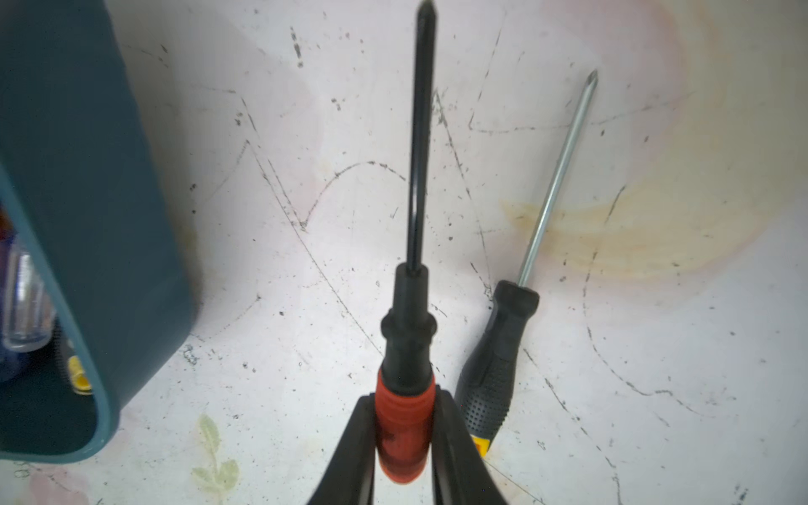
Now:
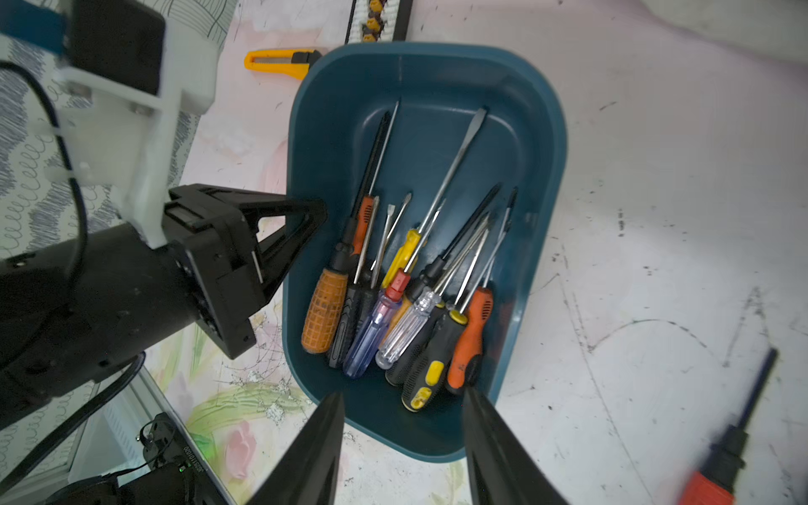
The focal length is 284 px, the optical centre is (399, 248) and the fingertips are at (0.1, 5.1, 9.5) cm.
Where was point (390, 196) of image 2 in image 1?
out of view
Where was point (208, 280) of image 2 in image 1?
out of view
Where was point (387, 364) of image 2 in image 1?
[28, 344]
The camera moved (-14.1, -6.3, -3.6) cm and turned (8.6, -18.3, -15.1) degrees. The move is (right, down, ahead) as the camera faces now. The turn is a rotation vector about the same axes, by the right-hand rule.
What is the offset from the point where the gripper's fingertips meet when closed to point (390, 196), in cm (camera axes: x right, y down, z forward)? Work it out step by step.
Match in image 1: out of view, so can't triangulate
Estimated depth ≈ 24.3 cm
Right of the camera ≈ -0.8 cm
Down from the camera ≈ -4.1 cm
From the fingertips = (right, down, depth) - fingertips = (-0.8, -4.1, 24.3) - (0.1, 5.1, 9.5) = (-0.9, -9.2, 14.8) cm
Between the fingers? no
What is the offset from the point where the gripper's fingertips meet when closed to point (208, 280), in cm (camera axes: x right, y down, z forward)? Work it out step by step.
Match in image 1: out of view, so can't triangulate
Estimated depth ≈ 12.4 cm
Right of the camera = (x - centre x) * depth / focal length = (208 - 399) * 12.4 / 284 = -8.3 cm
Down from the camera = (y - centre y) * depth / focal length = (280 - 248) * 12.4 / 284 = 1.4 cm
From the fingertips = (right, down, depth) - fingertips = (-8.3, 1.4, 12.4) - (0.1, 5.1, 9.5) = (-8.4, -3.7, 2.9) cm
Between the fingers? no
